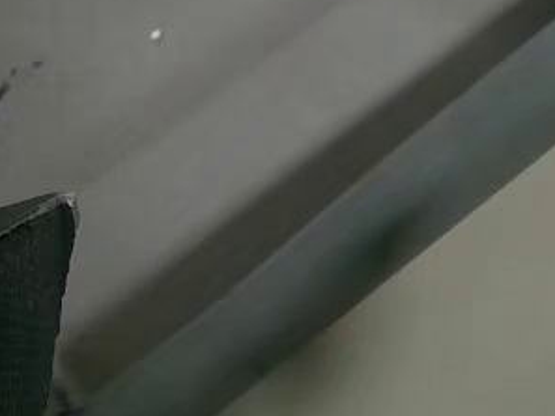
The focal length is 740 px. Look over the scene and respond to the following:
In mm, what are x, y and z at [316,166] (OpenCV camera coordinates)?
(9, -10, 175)

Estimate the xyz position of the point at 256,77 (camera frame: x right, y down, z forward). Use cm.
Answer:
(-0.5, -3.3, 18.5)

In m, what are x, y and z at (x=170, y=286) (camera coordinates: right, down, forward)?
(-0.024, 0.017, 0.167)

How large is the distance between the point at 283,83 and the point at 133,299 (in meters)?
0.065

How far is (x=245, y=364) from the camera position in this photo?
0.435 feet

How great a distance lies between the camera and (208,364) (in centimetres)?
13.1

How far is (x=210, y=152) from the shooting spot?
0.179m

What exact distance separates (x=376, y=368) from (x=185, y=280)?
46mm

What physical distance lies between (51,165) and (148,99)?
0.096 ft

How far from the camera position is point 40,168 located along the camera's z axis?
18.1cm

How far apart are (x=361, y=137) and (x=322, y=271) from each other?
0.054 meters

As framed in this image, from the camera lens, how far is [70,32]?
0.621 feet

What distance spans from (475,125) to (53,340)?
0.289 ft

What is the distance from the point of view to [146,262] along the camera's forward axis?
0.170 metres

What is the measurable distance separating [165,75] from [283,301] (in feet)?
0.265

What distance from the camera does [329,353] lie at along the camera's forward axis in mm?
156

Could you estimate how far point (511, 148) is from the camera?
0.143 meters

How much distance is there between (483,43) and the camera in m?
0.183
